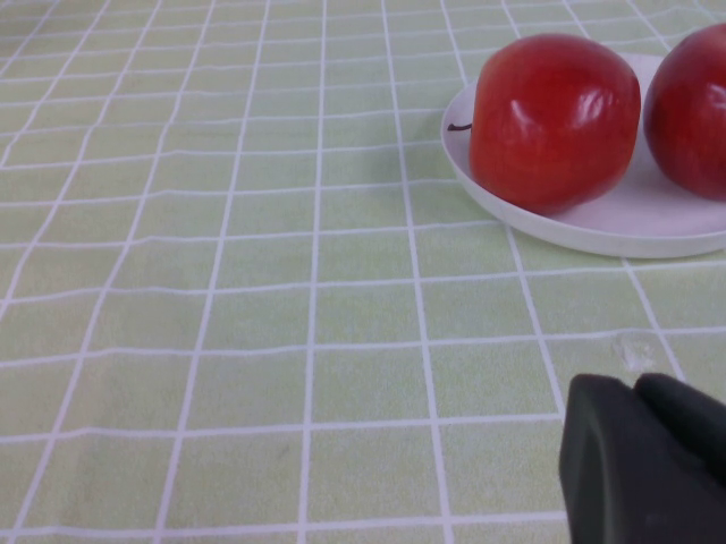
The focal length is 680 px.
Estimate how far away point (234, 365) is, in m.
0.287
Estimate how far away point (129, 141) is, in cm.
42.9
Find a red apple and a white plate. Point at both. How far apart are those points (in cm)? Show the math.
Red apple: at (684, 112), depth ~ 31.6 cm
White plate: at (647, 218), depth ~ 34.0 cm
Offset across the image ~ 4.7 cm
Depth offset = 34.0 - 31.6 = 2.4 cm
Distance = sqrt(offset across the image**2 + depth offset**2) = sqrt(4.7**2 + 2.4**2) = 5.3 cm
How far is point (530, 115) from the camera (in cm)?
29.4
